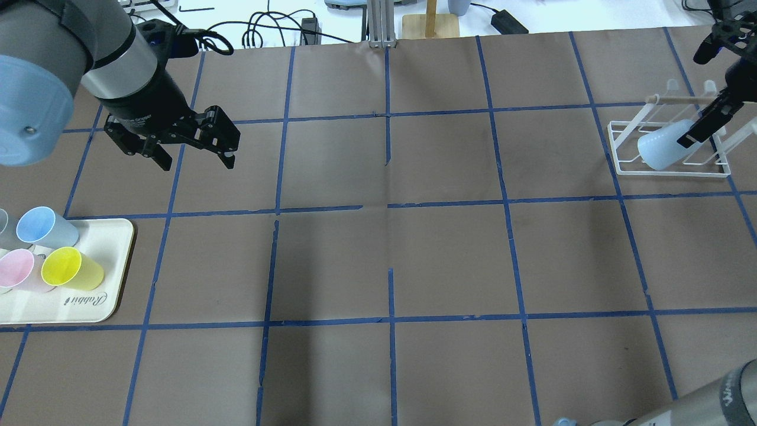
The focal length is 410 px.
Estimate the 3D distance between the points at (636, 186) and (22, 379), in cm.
126.8
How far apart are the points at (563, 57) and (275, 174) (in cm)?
76.0
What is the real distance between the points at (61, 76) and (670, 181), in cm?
101.8
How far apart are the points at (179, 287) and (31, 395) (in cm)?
31.4
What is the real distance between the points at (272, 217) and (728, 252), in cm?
91.5
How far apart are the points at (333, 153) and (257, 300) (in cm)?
36.1
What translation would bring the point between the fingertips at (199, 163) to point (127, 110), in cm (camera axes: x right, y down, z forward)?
-0.6, -3.5, -15.5
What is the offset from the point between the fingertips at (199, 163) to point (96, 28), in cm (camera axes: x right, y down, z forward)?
1.6, -8.4, -23.4
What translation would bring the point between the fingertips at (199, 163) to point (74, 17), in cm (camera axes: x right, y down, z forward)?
2.1, -7.9, -26.6
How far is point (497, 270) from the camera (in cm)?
81.2
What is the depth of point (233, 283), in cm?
83.2
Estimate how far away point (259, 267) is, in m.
0.847
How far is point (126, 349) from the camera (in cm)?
79.3
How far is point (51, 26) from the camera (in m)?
0.297
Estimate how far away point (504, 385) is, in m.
0.727
